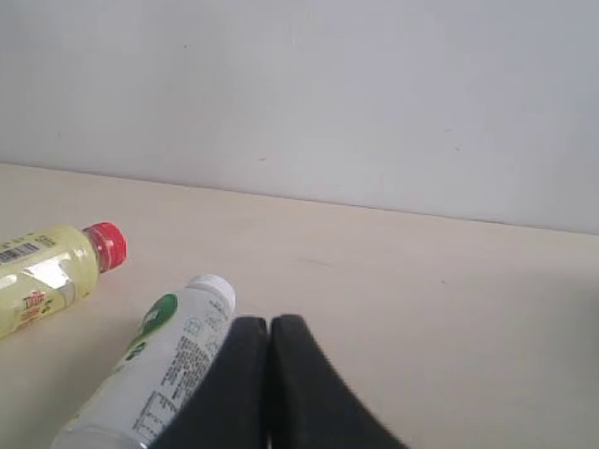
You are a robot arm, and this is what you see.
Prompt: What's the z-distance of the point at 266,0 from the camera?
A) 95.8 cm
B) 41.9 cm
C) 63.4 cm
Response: C

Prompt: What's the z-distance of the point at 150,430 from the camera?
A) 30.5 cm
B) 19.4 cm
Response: A

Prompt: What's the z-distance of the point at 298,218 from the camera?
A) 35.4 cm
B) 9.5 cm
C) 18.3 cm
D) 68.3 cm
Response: D

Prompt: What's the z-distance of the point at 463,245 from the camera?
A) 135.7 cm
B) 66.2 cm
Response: B

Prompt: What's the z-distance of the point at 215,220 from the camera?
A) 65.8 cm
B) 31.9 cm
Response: A

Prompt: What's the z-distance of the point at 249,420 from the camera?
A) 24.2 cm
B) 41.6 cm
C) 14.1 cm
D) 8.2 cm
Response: D

